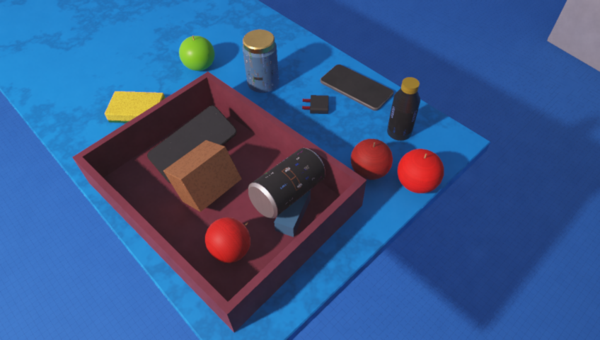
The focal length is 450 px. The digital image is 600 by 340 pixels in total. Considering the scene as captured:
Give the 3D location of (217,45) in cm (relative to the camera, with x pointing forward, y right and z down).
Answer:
(106.8, -19.7, -29.6)

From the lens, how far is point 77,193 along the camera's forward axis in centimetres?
162.0

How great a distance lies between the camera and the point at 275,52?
90.3cm

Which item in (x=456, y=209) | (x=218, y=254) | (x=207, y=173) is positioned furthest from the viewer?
(x=456, y=209)

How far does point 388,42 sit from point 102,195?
168.2 centimetres

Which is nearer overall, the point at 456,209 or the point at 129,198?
the point at 129,198

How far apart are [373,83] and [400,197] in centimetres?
29.4

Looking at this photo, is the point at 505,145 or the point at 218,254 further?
the point at 505,145

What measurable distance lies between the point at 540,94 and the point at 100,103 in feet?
5.691

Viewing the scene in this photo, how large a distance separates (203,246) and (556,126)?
1606 mm

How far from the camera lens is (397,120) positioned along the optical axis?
83.6cm

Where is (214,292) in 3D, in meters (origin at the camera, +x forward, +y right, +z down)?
(0.613, -0.118, 0.167)

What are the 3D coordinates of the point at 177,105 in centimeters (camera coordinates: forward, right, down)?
(86.9, -23.7, -12.4)

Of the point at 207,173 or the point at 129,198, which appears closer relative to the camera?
the point at 207,173

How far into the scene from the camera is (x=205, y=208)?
0.782 meters

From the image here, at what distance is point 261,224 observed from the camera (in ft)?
2.496

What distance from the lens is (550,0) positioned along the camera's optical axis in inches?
91.57

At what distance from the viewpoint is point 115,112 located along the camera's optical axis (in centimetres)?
89.9

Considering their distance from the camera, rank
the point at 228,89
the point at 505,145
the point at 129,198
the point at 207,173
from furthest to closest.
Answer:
the point at 505,145
the point at 228,89
the point at 129,198
the point at 207,173

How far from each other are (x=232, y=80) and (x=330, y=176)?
14.20 inches

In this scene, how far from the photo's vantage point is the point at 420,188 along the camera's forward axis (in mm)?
758

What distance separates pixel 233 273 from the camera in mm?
707

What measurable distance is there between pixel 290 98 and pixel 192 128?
0.226 metres
